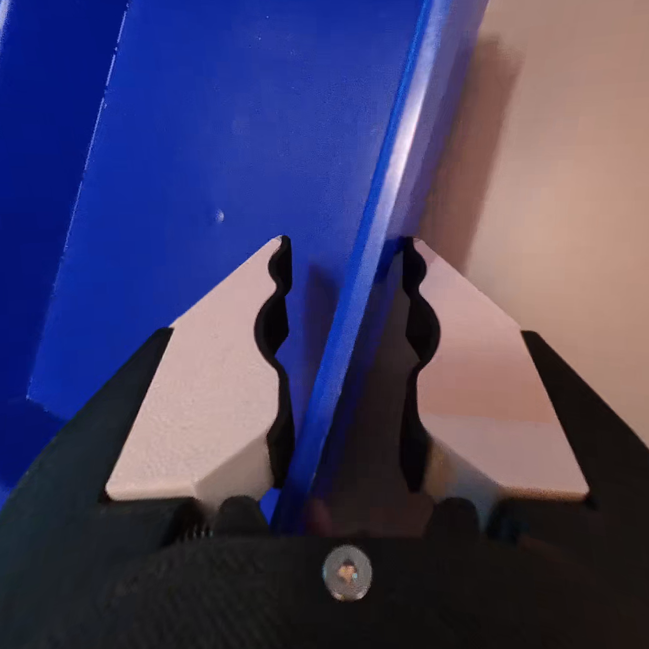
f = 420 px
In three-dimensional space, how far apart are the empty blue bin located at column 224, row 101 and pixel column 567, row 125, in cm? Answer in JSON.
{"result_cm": 16.0}
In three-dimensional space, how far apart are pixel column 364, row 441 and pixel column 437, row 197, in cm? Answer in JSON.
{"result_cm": 13.1}
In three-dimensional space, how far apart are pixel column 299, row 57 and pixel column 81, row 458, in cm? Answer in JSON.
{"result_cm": 17.7}
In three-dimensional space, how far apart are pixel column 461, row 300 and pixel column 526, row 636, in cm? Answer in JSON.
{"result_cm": 6.6}
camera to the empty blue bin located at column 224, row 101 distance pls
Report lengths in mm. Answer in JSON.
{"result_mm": 191}
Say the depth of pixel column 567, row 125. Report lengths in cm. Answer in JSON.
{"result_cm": 17.8}
